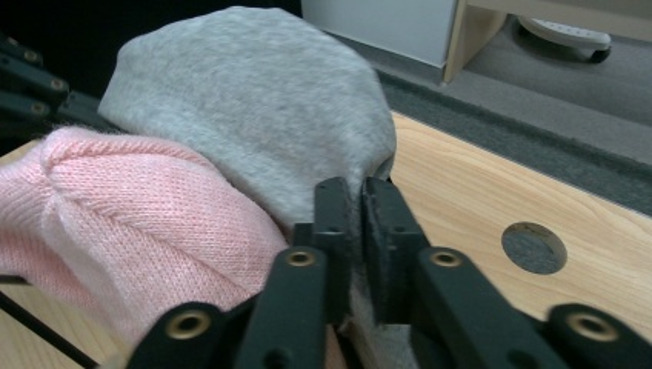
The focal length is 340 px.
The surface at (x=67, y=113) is seventeen centimetres above the table.
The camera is twenty-six centimetres above the table.
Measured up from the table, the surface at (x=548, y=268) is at zero centimetres.
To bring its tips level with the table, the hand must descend seventeen centimetres.
